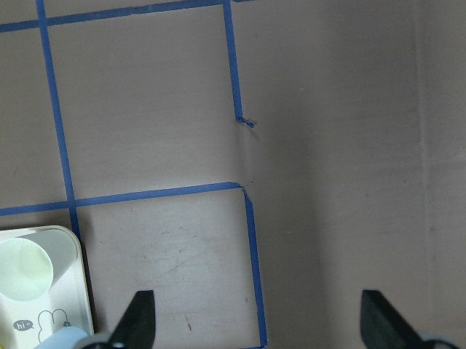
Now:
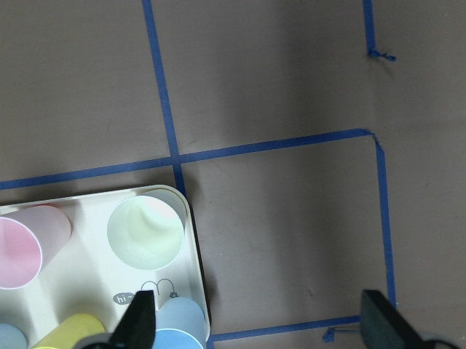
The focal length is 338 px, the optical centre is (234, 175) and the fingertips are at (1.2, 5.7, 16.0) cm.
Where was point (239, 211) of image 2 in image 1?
[126, 250]
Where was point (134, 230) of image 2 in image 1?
[25, 264]
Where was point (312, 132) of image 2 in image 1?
[190, 184]
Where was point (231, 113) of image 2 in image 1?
[120, 165]
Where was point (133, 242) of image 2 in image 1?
[22, 276]
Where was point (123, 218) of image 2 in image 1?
[12, 254]
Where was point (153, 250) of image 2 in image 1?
[38, 283]
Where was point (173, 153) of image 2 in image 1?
[69, 198]
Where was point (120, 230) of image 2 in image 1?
[7, 266]
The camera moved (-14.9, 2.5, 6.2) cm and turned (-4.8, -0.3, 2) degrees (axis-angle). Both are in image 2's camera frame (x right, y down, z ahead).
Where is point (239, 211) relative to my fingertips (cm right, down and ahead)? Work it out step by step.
Same point in image 1: (126, 250)
Lens distortion: small
With the camera's turn undone = (126, 250) rotated by (4.8, 0.3, -2) degrees = (132, 224)
Disparity in x = 132 - 239 = -107 px
Pixels from centre = 132 - 234 = -102 px
Depth = (focal length · move right - pixels from centre · move ahead) / disparity = (338 · (-14.9) - (-102) · 6.2) / (-107) = (-5036.2 - (-632.4)) / (-107) = -4403.8 / (-107) = 41.2 cm
Right of the camera = (x - centre x) · depth / focal length = (239 - 234) · 41.2 / 338 = 0.6 cm
Down from the camera = (y - centre y) · depth / focal length = (211 - 175) · 41.2 / 338 = 4.4 cm
From the fingertips = (right, down, depth) - fingertips = (0.6, 4.4, 41.2) - (1.2, 5.7, 16.0) = (-0.6, -1.3, 25.2) cm
Is that point where the fingertips would close? no
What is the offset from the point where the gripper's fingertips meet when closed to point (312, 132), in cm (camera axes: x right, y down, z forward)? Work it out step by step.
Same point in image 1: (190, 184)
Lens distortion: small
With the camera's turn undone = (190, 184) rotated by (4.8, 0.3, -2) degrees = (192, 157)
Disparity in x = 192 - 312 = -120 px
Pixels from centre = 192 - 234 = -42 px
Depth = (focal length · move right - pixels from centre · move ahead) / disparity = (338 · (-14.9) - (-42) · 6.2) / (-120) = (-5036.2 - (-260.4)) / (-120) = -4775.8 / (-120) = 39.8 cm
Right of the camera = (x - centre x) · depth / focal length = (312 - 234) · 39.8 / 338 = 9.2 cm
Down from the camera = (y - centre y) · depth / focal length = (132 - 175) · 39.8 / 338 = -5.1 cm
From the fingertips = (right, down, depth) - fingertips = (9.2, -5.1, 39.8) - (1.2, 5.7, 16.0) = (8.0, -10.8, 23.8) cm
Is that point where the fingertips would close? no
